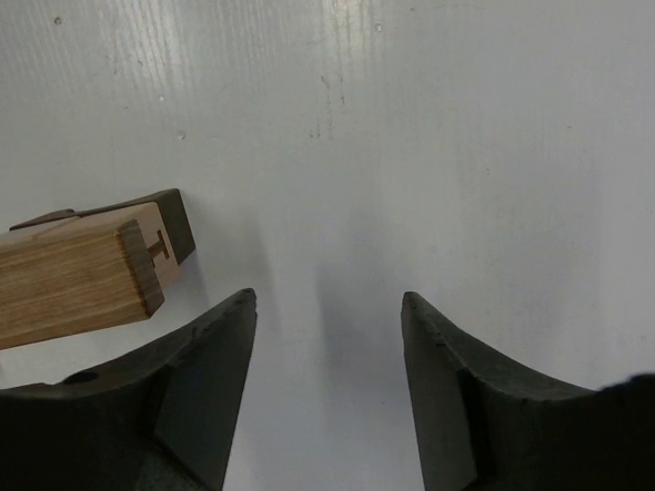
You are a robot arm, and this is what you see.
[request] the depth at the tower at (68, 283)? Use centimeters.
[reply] ~13.2 centimeters
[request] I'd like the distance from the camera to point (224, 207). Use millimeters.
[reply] ~200 millimeters
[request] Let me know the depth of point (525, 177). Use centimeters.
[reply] ~19.6 centimeters
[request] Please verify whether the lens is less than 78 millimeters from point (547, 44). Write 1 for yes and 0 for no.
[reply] 0
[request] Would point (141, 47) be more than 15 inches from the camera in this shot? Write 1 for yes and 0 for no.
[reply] 0
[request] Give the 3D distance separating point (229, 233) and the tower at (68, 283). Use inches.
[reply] ~3.2 inches
